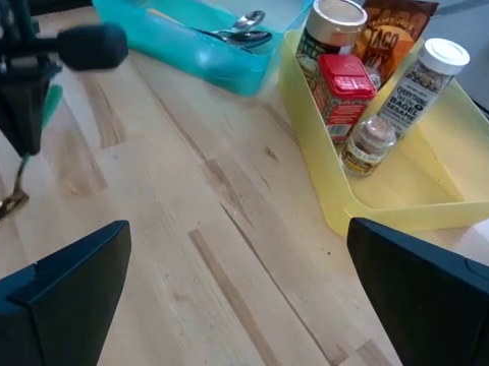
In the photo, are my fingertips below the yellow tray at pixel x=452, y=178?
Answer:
Yep.
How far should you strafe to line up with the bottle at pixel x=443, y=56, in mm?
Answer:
From here, 210 millimeters right.
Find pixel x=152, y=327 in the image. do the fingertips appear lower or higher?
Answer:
The fingertips are higher in the image.
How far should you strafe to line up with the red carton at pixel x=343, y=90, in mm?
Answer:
From here, 111 millimeters right.
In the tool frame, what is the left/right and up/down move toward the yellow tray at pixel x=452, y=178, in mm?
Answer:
Move the gripper 257 millimeters right and 74 millimeters down.
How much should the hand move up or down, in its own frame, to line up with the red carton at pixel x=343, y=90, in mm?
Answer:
The up/down move of the end effector in its own frame that lines it up with the red carton at pixel x=343, y=90 is 25 millimeters up.
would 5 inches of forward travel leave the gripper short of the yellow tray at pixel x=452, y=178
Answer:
Yep.
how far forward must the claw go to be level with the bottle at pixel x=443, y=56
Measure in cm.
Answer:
Estimated 25.1 centimeters.
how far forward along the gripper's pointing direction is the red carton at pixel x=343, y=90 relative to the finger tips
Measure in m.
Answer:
About 0.237 meters, forward only.
